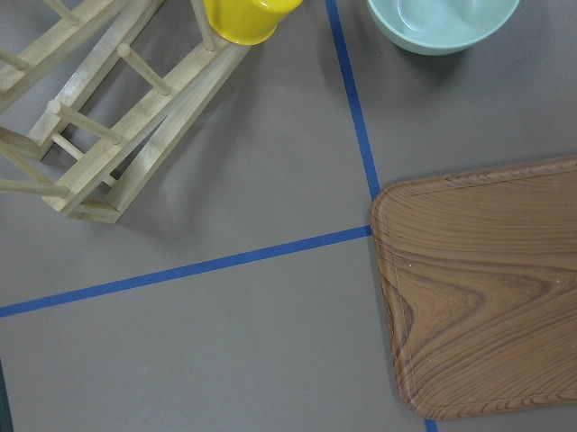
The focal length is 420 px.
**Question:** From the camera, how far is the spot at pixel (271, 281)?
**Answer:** 0.402 m

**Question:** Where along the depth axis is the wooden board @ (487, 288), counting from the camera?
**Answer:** 0.378 m

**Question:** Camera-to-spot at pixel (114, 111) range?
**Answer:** 0.423 m

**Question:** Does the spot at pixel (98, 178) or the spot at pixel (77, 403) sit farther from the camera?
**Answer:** the spot at pixel (77, 403)

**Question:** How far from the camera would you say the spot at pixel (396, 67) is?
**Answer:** 0.404 m

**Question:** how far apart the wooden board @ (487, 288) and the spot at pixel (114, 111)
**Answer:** 0.396 m

